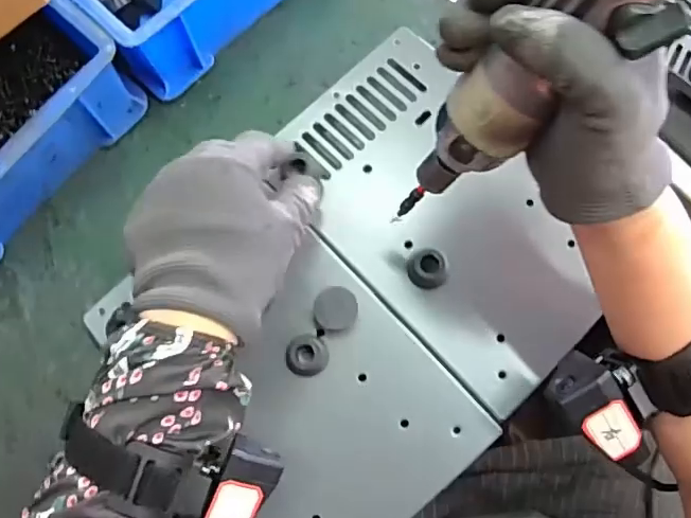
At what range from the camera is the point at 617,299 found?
283mm

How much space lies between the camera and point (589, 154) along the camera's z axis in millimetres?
231

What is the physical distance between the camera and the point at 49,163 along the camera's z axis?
405 mm

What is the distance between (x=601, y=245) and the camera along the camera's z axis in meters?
0.270

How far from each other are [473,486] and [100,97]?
0.443 meters

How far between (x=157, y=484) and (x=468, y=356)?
194 millimetres

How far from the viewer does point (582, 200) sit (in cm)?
25.2

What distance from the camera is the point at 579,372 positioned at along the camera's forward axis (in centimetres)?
30.4

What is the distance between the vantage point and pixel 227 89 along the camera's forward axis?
0.449 m

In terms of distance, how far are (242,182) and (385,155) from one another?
0.126 m

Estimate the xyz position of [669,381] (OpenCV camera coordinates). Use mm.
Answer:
(155, 57, 278)

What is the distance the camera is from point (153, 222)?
30.8 centimetres

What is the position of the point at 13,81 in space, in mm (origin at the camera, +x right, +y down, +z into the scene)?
(-244, -134, 428)

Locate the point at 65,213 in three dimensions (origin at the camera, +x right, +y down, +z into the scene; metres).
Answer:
(-0.199, -0.032, 0.434)

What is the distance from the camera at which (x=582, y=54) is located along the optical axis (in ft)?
0.654
